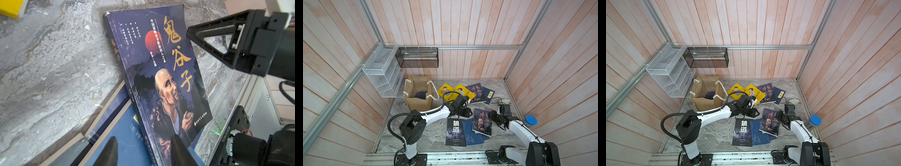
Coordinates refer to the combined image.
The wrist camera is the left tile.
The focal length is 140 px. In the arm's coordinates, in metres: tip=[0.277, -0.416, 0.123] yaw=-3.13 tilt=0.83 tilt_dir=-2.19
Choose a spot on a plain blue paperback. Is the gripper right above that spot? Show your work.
Plain blue paperback: at (134, 160)
Where the gripper would land: (102, 117)
Error right in the picture ≈ 0.041 m
Error up in the picture ≈ -0.054 m
Picture right, in the arm's axes = (cos(yaw), sin(yaw)) = (cos(-3.13), sin(-3.13)) = (-1.000, -0.012)
Picture up, in the arm's axes = (-sin(yaw), cos(yaw)) = (0.012, -1.000)
Move = error right * picture right + error up * picture up = 0.041 * (-1.000, -0.012) + (-0.054) * (0.012, -1.000) = (-0.042, 0.054) m
New position = tip + move = (0.277, -0.416) + (-0.042, 0.054) = (0.235, -0.362) m
Length of the move = sqrt((-0.042)^2 + 0.054^2) = 0.068 m
Lined up (within 0.02 m)? 0.068 >= 0.02, so no
